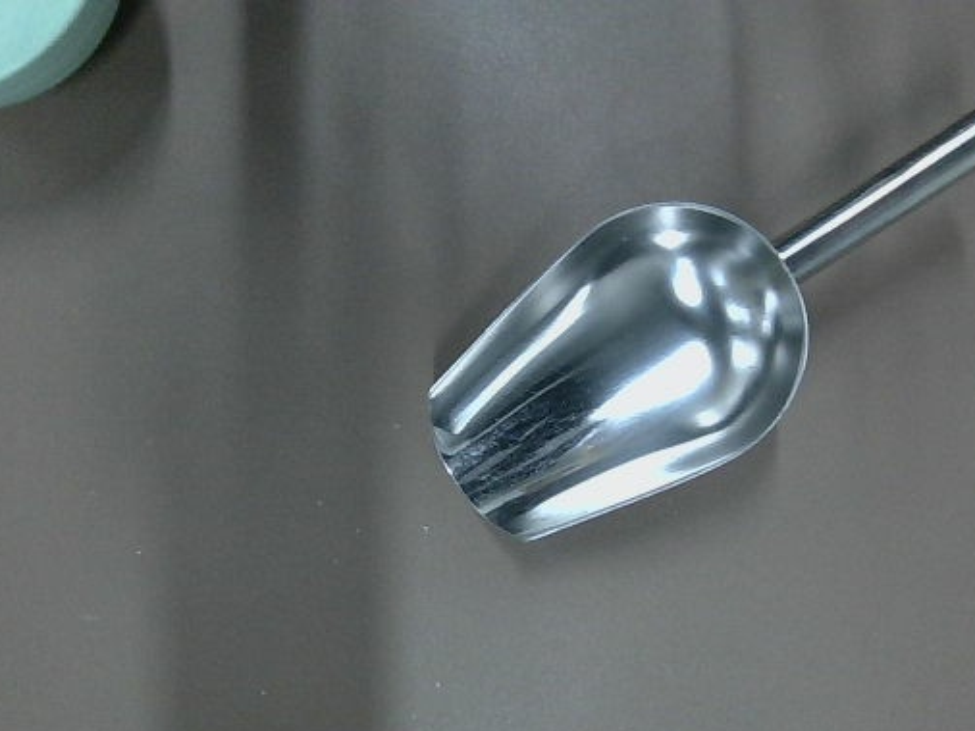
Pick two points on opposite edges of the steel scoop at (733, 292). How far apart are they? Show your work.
Real size: about 8.0 cm
Endpoints: (655, 205), (803, 371)
Apparent size = sqrt((803 - 655)^2 + (371 - 205)^2) = 222 px
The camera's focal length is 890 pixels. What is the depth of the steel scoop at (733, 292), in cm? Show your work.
Distance = focal length * real size / apparent size = 890 * 8.0 / 222 = 32.1 cm
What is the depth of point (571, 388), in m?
0.34
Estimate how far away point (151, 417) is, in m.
0.36
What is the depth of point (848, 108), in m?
0.36
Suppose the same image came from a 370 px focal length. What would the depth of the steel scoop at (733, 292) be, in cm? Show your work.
Distance = focal length * real size / apparent size = 370 * 8.0 / 222 = 13.3 cm
